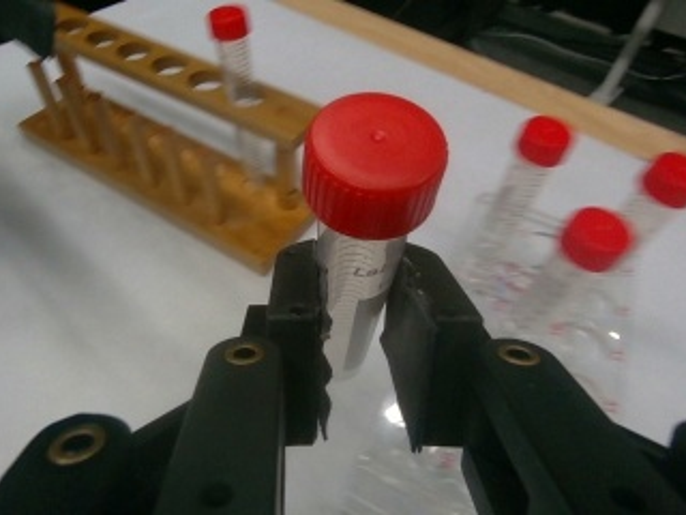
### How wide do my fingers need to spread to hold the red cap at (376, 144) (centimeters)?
about 1.6 centimeters

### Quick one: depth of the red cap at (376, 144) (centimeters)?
about 5.4 centimeters

